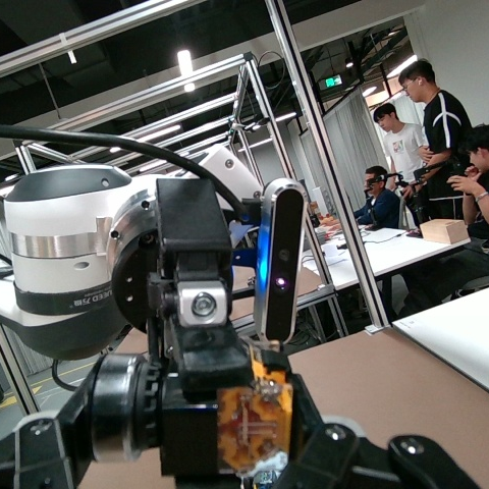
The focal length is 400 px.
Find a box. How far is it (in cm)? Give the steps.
Pixel: (448, 231)
Edge pixels: (421, 231), (467, 231)
Span in pixels = 467 − 421 = 46 px
True span ≈ 24.5 cm
Distance = focal length × true span ÷ span in pixels = 400 × 24.5 ÷ 46 = 213.0 cm
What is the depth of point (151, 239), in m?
0.196
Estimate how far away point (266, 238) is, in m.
0.191
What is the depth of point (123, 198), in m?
0.251
